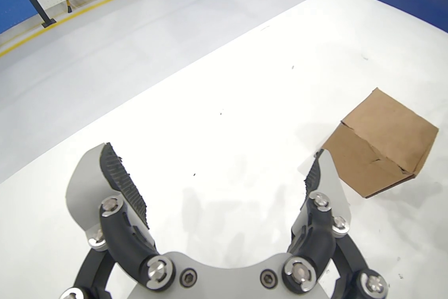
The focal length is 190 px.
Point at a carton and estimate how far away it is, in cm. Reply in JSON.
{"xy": [381, 147], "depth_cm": 18.5}
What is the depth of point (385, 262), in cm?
20.0
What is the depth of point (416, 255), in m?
0.201
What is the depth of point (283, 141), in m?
0.281
